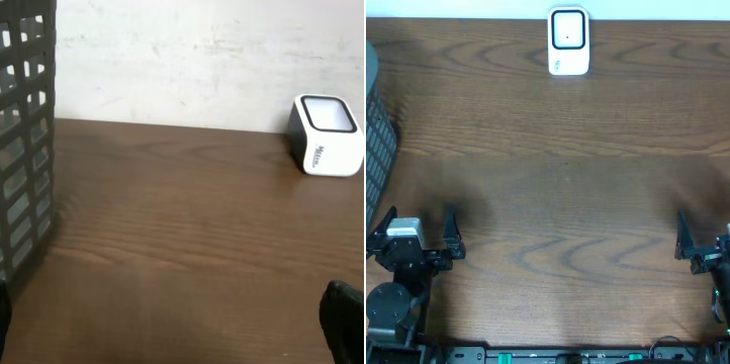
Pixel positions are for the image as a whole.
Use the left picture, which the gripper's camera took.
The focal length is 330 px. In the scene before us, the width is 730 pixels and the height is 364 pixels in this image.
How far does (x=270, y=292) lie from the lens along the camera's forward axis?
312mm

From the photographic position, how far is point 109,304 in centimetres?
28.3

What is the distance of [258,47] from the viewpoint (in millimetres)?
547

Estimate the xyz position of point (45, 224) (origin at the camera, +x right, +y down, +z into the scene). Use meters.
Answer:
(-0.124, 0.039, 0.289)

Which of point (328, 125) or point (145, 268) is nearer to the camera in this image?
point (145, 268)

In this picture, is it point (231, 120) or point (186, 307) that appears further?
point (231, 120)

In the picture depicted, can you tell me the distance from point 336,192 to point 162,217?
25.3cm

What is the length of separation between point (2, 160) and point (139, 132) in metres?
0.392

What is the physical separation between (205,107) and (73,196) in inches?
12.01

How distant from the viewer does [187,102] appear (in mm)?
595

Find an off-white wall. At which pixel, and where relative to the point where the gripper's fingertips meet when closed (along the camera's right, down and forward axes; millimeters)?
(242, 51), offset (105, -251, 454)

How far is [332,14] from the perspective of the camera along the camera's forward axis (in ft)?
1.719

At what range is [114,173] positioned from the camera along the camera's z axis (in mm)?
461

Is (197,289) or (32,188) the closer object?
(32,188)

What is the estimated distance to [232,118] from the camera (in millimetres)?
612

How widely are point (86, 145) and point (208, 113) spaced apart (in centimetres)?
22.9

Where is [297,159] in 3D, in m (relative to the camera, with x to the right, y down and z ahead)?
(0.180, -0.036, 0.524)

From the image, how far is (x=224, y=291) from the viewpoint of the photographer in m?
0.307
